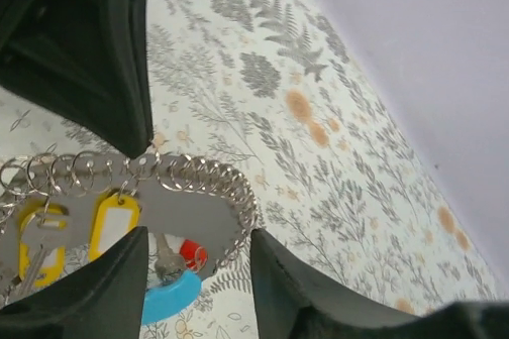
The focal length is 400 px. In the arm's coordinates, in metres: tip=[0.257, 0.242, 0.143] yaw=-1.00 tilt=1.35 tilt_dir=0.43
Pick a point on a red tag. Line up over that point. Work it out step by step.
Red tag: pixel (195, 255)
Where the gripper would land: (91, 294)
Offset right in the image ≈ 0.051 m
Offset up in the image ≈ 0.022 m
Image right, in the arm's axes = (cos(yaw), sin(yaw)) = (cos(-1.00), sin(-1.00)) = (0.540, -0.841)
Image up, in the arm's axes = (-sin(yaw), cos(yaw)) = (0.841, 0.540)
Move = offset right · image right + offset up · image up = 0.051 · (0.540, -0.841) + 0.022 · (0.841, 0.540) = (0.046, -0.031) m
Target = tip + move = (0.257, 0.242) + (0.046, -0.031) = (0.303, 0.211) m
Distance to move = √(0.046² + (-0.031)²) = 0.055 m
Lined up already (within 0.02 m)? 0.055 ≥ 0.02, so no
